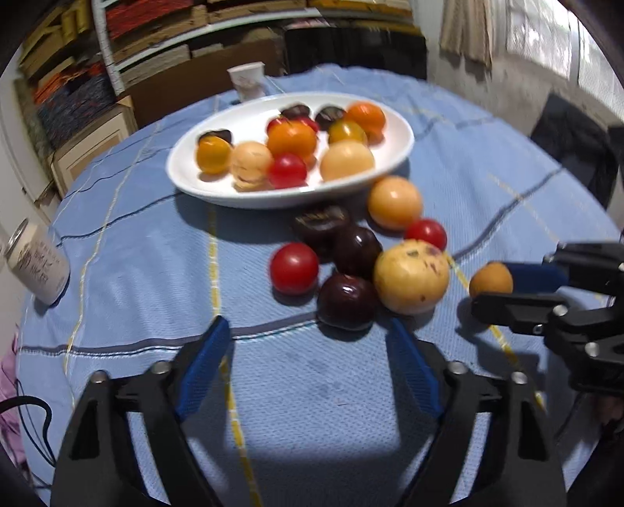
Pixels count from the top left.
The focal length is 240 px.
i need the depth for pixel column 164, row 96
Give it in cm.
Close to 86.8 centimeters.

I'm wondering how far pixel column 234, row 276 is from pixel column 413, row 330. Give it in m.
It comes to 0.116 meters.

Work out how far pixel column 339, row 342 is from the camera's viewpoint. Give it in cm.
Its depth is about 12.2 centimeters.

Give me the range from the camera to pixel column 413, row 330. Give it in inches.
Its depth is about 4.8 inches.

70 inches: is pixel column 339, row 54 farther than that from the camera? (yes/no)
No.

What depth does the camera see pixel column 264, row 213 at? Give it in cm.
I'd say 18.9 centimeters.

